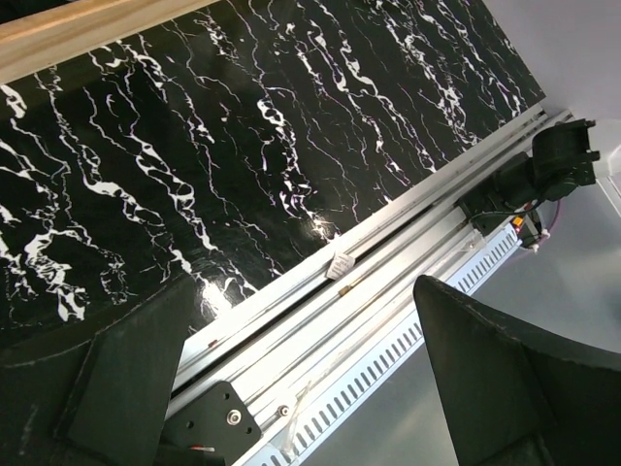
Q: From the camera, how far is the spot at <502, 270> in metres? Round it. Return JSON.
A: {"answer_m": 0.57}
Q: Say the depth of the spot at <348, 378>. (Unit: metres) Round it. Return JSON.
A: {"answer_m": 0.43}
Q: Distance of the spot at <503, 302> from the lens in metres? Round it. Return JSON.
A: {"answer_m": 0.55}
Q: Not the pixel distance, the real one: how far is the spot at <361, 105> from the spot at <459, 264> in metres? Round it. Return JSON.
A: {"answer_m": 0.27}
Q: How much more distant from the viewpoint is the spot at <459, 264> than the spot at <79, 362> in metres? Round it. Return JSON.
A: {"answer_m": 0.46}
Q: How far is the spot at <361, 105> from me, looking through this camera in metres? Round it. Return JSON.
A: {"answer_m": 0.55}
